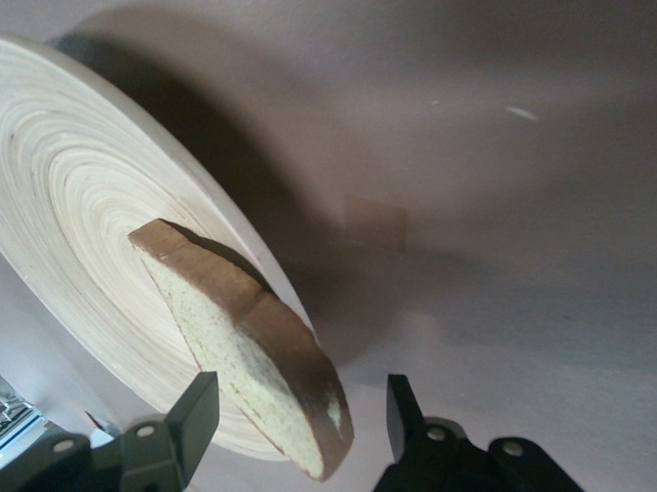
Quick one: in the hand's frame, is the bread up or down from the tool line, and how far (cm)?
You need 2.5 centimeters up.
Need to know: does aligning with the dark brown crust at <263, 318> require a leftward move of the jaws? Write 1 for yes and 0 for no.
1
What up/down adjustment of the end effector, in its own frame, centers it on the dark brown crust at <263, 318> (cm)?
It's 3.3 centimeters up.
